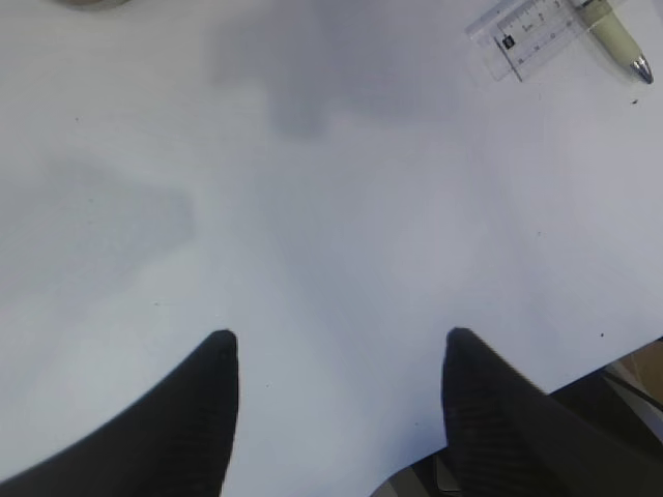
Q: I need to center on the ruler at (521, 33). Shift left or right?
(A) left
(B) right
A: B
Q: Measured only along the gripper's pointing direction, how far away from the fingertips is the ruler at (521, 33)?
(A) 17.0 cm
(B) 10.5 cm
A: A
